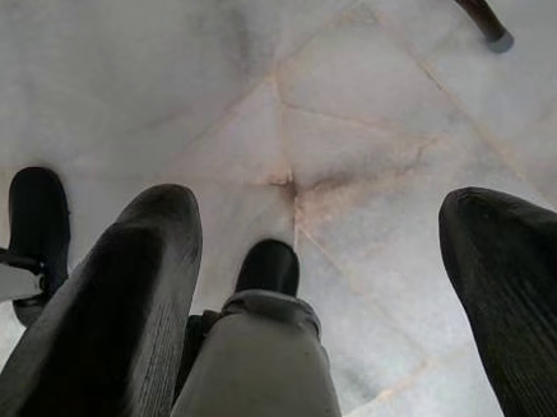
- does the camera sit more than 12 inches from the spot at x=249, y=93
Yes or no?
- Yes
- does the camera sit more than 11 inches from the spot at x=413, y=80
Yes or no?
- Yes
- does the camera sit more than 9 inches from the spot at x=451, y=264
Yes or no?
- No
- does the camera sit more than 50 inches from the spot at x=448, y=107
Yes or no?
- No
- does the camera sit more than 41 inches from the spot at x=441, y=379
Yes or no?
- No
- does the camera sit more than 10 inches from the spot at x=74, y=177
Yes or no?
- Yes
